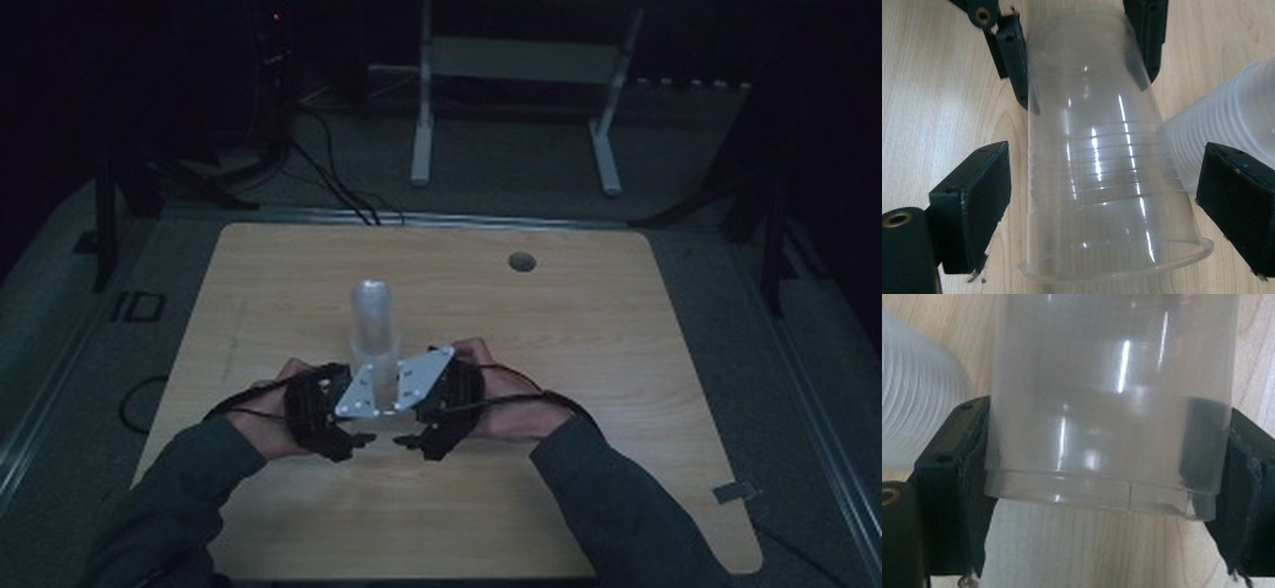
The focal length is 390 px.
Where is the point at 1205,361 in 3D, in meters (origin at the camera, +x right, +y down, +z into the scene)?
(0.025, -0.016, 0.078)

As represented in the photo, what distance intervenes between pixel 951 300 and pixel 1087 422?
17.6 cm

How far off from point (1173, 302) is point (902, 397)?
0.117 meters

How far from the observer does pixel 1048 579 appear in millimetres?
185

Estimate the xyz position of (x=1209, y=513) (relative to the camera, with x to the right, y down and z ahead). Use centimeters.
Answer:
(2.6, 1.5, 8.2)

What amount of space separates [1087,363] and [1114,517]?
0.118 m

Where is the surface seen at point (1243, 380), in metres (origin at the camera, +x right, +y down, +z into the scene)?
(0.073, -0.027, 0.176)

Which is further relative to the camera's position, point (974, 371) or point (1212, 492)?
point (974, 371)

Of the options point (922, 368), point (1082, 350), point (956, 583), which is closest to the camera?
point (1082, 350)

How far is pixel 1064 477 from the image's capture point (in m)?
0.076

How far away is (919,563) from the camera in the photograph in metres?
0.054

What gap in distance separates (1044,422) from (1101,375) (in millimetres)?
14

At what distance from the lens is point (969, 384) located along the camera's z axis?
0.666ft

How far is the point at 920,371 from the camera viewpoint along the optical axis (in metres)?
0.160

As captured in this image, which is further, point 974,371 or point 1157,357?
point 974,371

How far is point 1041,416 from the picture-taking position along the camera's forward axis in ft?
0.253

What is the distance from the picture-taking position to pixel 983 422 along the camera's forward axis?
9.0cm

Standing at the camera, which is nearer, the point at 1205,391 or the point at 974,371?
the point at 1205,391

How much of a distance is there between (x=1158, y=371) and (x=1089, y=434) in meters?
0.018

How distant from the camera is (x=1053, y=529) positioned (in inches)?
7.35

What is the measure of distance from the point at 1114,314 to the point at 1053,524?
13.1cm

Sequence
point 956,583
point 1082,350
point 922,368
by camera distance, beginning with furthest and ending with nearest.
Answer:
point 956,583, point 922,368, point 1082,350

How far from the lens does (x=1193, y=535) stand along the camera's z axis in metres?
0.173
